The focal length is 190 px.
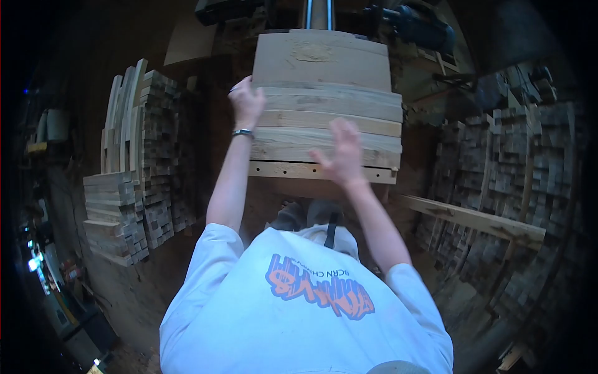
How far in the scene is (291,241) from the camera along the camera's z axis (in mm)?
409

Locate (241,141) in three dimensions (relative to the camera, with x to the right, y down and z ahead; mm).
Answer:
(-124, -96, 367)

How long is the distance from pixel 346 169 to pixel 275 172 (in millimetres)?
194

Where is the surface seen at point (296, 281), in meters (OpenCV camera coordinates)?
(-0.010, 0.138, 0.263)

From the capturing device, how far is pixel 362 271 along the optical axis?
351mm

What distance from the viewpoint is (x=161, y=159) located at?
81.2 centimetres

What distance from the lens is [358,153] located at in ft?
1.420

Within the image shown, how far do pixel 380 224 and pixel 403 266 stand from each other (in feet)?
0.364

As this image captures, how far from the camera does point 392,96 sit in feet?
1.545

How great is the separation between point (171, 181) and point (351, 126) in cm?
102.4

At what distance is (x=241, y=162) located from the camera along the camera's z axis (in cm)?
37.0

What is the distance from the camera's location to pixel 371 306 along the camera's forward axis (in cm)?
24.6

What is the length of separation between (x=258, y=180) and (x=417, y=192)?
1153 millimetres

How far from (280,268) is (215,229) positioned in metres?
0.138

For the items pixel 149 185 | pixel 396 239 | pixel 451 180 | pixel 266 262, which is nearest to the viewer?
pixel 266 262

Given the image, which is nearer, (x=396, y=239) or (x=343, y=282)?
(x=343, y=282)

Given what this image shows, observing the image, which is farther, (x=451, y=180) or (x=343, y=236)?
(x=451, y=180)

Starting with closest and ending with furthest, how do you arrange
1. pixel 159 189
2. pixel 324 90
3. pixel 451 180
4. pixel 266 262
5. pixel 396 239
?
pixel 266 262, pixel 396 239, pixel 324 90, pixel 159 189, pixel 451 180

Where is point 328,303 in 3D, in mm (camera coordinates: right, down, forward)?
(36, 163, 238)

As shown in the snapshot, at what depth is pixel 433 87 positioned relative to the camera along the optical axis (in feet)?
3.922

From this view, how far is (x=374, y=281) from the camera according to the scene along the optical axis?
1.088 feet

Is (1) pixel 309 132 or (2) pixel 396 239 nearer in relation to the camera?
(2) pixel 396 239

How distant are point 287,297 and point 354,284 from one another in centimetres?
13.0
